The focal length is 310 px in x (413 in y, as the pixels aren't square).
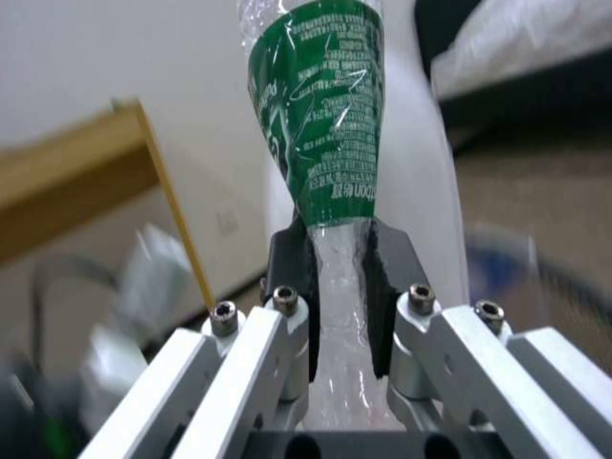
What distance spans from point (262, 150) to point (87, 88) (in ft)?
2.556

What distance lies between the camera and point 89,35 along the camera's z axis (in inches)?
50.62

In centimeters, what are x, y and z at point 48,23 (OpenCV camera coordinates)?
(-103.2, -61.7, 123.4)

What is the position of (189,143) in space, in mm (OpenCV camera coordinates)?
(-562, -312, 1484)

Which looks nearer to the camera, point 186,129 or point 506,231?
point 506,231

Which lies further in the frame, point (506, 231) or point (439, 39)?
point (439, 39)

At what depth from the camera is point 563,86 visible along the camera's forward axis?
135.8cm

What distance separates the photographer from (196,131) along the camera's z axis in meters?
1.490

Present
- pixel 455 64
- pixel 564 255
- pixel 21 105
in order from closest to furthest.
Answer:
pixel 564 255
pixel 21 105
pixel 455 64

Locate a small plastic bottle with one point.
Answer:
(322,127)

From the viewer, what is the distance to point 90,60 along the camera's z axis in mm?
1299

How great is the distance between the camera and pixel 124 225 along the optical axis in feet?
4.698

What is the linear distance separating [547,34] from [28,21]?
2.108m

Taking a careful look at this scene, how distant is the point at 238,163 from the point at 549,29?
144.0 cm

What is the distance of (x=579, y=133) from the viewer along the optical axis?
54.78 inches

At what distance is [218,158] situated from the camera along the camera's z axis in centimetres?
154.4

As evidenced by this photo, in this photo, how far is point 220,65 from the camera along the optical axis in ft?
4.882

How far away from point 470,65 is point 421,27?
0.433 meters
